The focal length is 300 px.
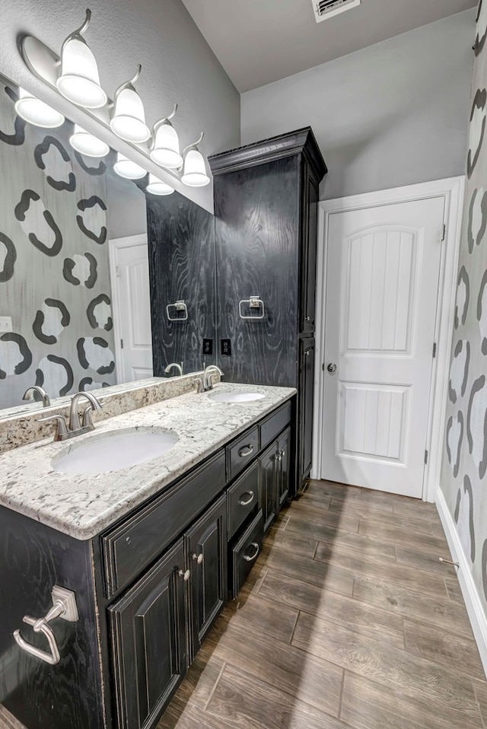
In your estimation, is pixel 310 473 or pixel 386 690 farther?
pixel 310 473

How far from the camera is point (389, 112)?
198 centimetres

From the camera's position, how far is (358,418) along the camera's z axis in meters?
2.29

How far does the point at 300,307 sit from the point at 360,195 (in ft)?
3.02

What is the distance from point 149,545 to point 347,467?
1.92 meters

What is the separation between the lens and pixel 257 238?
6.47 ft

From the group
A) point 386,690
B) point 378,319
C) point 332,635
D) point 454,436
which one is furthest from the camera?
point 378,319

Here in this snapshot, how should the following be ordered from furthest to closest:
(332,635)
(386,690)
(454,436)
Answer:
(454,436), (332,635), (386,690)

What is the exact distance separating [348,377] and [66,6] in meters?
2.32

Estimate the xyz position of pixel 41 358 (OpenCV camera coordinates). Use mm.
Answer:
(-716, -20, 1070)

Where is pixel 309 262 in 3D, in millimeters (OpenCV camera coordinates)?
(448, -692, 2057)

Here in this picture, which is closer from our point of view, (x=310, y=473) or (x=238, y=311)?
(x=238, y=311)

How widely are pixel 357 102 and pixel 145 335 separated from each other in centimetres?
213

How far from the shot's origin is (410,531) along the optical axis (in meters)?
1.83

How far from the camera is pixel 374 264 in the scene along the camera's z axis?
6.95ft

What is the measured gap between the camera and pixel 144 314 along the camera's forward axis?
1.58 metres

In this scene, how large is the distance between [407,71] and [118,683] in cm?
316

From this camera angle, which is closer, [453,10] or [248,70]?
[453,10]

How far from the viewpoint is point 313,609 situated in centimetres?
132

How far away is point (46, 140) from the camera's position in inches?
41.1

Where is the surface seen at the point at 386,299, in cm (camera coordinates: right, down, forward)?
(100, -45, 211)

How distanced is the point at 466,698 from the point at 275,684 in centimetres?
64

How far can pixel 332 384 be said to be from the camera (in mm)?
2340
